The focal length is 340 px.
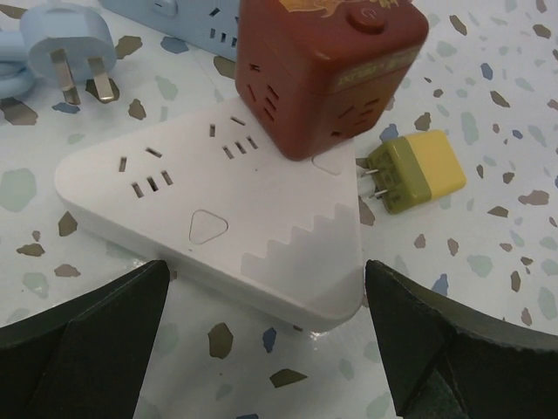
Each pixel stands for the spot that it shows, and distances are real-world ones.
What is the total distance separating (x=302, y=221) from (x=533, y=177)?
0.212 m

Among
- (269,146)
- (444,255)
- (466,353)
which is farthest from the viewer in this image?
(444,255)

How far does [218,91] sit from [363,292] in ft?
0.457

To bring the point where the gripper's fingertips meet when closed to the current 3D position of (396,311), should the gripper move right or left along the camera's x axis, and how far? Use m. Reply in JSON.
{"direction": "right", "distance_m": 0.044}

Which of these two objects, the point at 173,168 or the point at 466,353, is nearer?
the point at 466,353

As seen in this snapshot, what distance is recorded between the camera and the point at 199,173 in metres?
0.141

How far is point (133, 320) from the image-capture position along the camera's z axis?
0.372 ft

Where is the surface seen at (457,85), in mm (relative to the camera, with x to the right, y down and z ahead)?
(132, -96, 257)

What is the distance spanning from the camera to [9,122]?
0.533 feet

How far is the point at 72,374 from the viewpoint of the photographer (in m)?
0.080

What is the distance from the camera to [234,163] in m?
0.147

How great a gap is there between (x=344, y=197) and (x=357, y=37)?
67 millimetres

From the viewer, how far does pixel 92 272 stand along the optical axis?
0.155 m

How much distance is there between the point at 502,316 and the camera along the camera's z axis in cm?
21.2

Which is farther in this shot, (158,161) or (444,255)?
(444,255)

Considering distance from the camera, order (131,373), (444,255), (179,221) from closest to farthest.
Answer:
(131,373), (179,221), (444,255)

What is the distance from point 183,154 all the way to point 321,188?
6.1 cm

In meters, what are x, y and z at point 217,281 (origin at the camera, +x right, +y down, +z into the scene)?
(-0.028, 0.029, 0.141)

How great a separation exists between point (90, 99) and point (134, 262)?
89 millimetres

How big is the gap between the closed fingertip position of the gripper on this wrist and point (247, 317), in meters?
0.036

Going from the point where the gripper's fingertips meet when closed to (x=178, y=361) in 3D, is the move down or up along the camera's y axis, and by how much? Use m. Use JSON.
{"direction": "down", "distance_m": 0.044}

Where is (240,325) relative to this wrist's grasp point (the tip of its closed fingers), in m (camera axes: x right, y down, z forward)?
(-0.014, 0.031, 0.019)

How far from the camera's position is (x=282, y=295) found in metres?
0.130

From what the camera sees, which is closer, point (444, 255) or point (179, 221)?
point (179, 221)

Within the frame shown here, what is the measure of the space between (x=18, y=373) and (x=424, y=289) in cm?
10.4

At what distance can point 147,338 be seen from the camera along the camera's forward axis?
12.4 centimetres

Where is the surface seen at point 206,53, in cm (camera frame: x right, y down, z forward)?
(-4.7, -9.6, 20.4)
